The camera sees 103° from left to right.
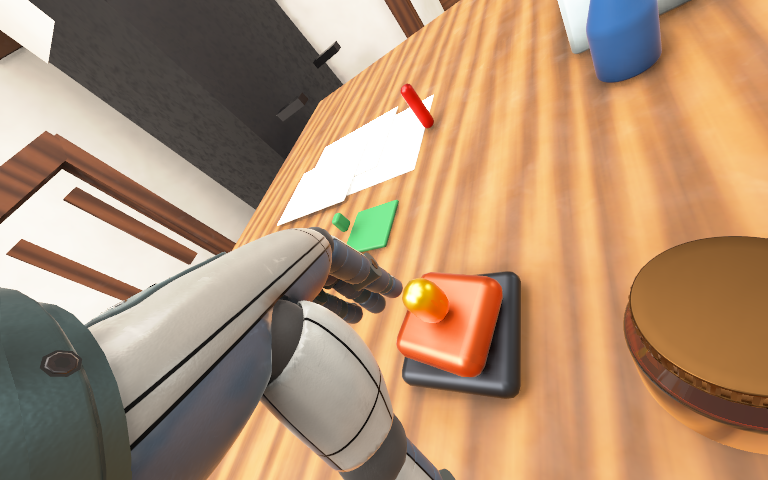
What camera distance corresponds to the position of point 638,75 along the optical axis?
342 mm

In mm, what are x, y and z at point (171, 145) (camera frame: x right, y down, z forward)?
(-1260, -561, 1832)

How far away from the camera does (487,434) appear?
0.783 ft

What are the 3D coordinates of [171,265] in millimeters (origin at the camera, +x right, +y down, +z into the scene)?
(-1446, 174, 2102)

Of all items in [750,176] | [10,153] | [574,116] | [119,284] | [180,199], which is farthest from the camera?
[180,199]

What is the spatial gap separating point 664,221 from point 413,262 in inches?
9.56

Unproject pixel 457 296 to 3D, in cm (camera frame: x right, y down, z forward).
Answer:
(6.3, 4.9, 26.6)

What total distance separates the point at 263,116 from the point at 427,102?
4.271ft

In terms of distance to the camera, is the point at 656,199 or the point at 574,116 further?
the point at 574,116

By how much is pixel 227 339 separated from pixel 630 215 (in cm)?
31.8

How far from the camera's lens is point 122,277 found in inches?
74.54

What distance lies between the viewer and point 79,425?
38 mm

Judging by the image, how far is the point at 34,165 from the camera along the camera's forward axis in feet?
2.916

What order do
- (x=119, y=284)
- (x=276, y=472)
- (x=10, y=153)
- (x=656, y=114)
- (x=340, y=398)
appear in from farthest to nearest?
(x=10, y=153) → (x=119, y=284) → (x=276, y=472) → (x=656, y=114) → (x=340, y=398)

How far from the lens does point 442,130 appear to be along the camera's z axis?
53.6 centimetres

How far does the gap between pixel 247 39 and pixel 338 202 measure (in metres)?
1.574

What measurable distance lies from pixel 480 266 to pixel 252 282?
0.287 meters

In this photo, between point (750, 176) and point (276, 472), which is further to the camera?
point (276, 472)

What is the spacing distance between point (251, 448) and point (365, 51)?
222.7 centimetres

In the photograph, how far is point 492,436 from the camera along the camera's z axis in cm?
23.6

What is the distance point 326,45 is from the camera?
6.759 ft

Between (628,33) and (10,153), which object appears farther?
(10,153)

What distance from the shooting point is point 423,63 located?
2.552 ft
